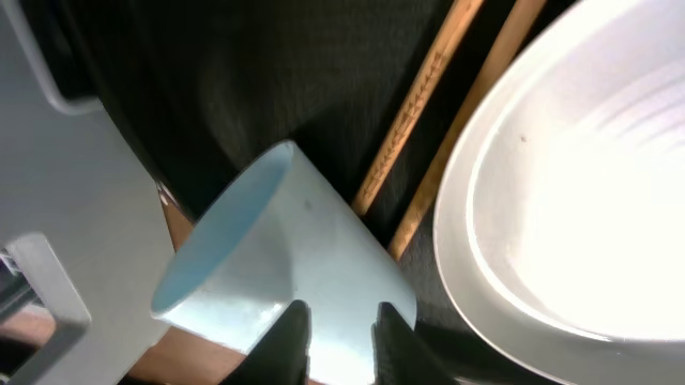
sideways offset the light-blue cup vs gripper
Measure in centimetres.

left by 1.7

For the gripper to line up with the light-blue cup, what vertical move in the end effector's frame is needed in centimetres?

up by 1.6

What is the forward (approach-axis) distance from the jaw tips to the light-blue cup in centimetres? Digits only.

1.0

